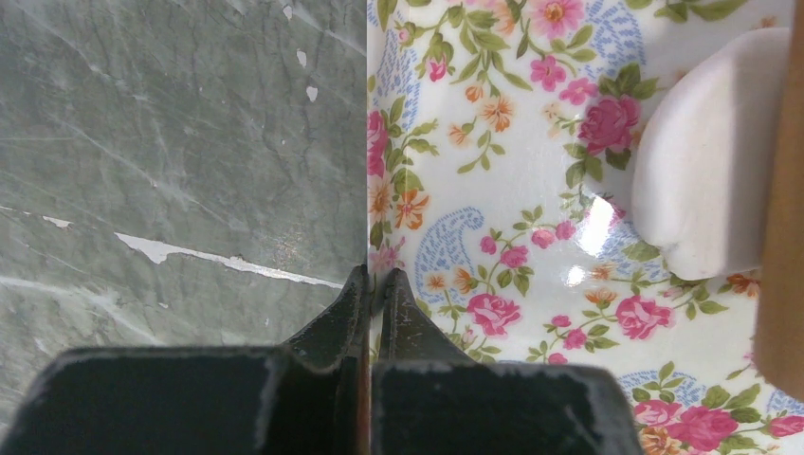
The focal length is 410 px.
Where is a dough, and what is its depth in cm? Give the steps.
Location: (704, 156)
Endpoints: (688, 278), (720, 50)
Size in pixels = √((720 − 688)² + (278 − 50)²) = 230 px
Actual size ≈ 6.7 cm
Distance from the camera = focal length × actual size / size in pixels = 410 × 6.7 / 230 = 11.9 cm
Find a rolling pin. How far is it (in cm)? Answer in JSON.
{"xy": [779, 312], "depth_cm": 10.3}
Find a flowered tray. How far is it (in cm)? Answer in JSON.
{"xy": [520, 84], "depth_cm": 12.2}
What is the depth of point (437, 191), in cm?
13.7
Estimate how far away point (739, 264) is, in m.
0.12
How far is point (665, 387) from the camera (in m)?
0.16
